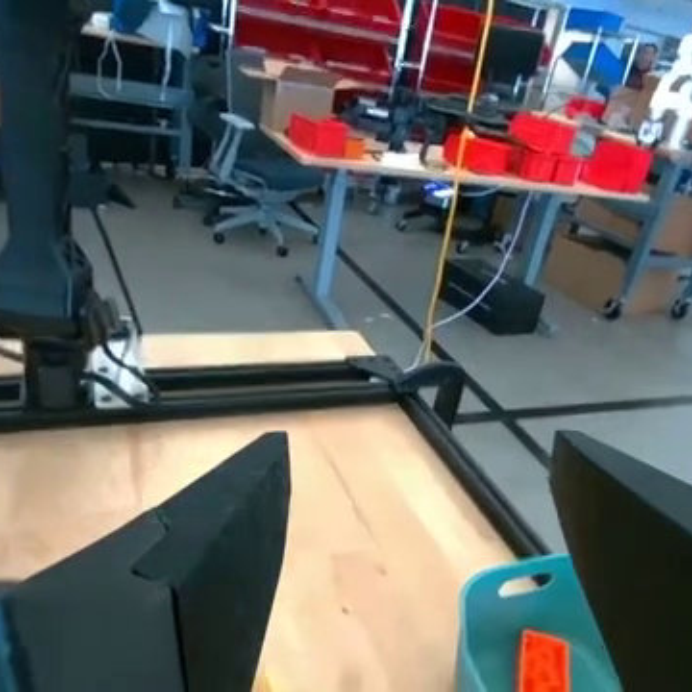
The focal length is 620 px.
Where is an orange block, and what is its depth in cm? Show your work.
Position in the image: (543, 650)
Opposite edges: (519, 661), (568, 661)
Apparent span = 568 - 519 = 49 px
Actual span: about 3.3 cm
Distance from the camera = focal length * actual span / apparent span = 620 * 3.3 / 49 = 41.8 cm
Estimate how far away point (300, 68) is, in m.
2.74
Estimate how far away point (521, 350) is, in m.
2.94
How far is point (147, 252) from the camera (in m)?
3.19
